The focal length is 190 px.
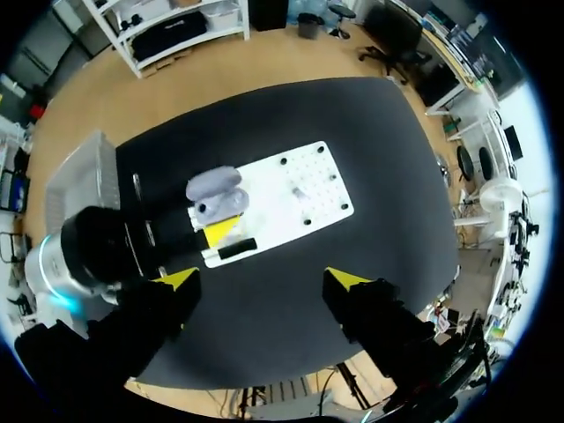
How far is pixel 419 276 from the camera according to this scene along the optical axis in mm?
336

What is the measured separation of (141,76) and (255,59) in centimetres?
112.3

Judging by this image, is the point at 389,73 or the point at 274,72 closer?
the point at 274,72

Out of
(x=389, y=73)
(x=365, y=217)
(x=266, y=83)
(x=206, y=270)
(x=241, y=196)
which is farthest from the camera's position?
(x=389, y=73)

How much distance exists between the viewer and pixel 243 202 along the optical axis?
0.157 m

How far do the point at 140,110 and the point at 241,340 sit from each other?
170.7 centimetres

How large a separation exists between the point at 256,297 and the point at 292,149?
294 millimetres

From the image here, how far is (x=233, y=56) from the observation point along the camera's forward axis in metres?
1.233

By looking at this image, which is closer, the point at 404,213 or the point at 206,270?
the point at 206,270

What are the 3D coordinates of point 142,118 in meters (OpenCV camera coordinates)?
(-1.032, -0.709, 1.133)

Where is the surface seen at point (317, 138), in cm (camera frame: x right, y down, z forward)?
(10.0, -13.9, 36.2)

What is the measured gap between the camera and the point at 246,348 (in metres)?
0.301

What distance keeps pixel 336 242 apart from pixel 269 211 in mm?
142

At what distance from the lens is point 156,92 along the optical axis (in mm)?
1165

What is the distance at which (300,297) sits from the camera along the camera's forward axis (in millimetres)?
324

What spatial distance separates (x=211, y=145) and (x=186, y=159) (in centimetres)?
5.9

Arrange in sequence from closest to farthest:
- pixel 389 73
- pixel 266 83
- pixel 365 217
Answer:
pixel 365 217 < pixel 266 83 < pixel 389 73

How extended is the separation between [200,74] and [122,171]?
1.352 m

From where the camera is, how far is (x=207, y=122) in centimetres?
35.9

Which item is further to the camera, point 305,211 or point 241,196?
point 305,211

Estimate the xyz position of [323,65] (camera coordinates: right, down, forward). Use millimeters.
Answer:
(477, -1235, 1251)

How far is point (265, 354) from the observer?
30.2 cm

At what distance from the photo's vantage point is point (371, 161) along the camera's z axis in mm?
362
